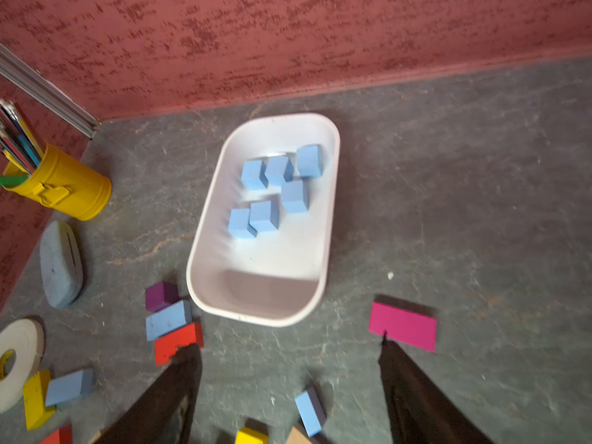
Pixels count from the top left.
The point at (191, 375): more than 0.037 m from the lens or not? Answer: yes
Where along the depth axis is the tape roll seen at (8, 367), counting from the camera, in m? Just the number. Answer: 0.382
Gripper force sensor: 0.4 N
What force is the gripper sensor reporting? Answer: 0.4 N
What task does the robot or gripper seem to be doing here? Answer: Sorting blocks by colour
Along the optical axis, what's the offset from the point at (234, 208) to the point at (199, 60), in m? Just the number. Answer: 0.060
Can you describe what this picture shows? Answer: A gripper is above a grey speckled surface with a white tray of light blue blocks, scattered coloured blocks, a yellow container of pencils and a roll of tape, beside a reddish wall.
What distance is there between the tape roll seen at (8, 367) and the spot seen at (9, 180), in m? Just the number. Answer: 0.278
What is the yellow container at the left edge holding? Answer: The yellow container has pencils and other writing or drawing tools in it.
